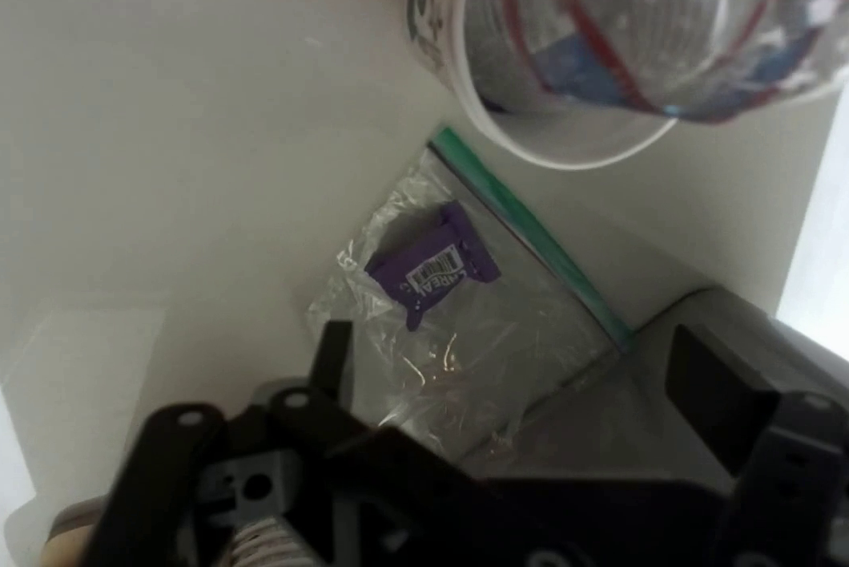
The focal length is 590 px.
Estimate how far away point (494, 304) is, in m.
0.345
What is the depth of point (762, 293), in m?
0.401
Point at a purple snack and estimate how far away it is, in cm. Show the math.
Pixel: (417, 275)
Edges: (386, 293), (478, 236)
Apparent size = sqrt((478 - 386)^2 + (293 - 236)^2) = 108 px
Real size: about 5.9 cm
Depth = focal length * real size / apparent size = 590 * 5.9 / 108 = 32.2 cm
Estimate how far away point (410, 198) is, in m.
0.312
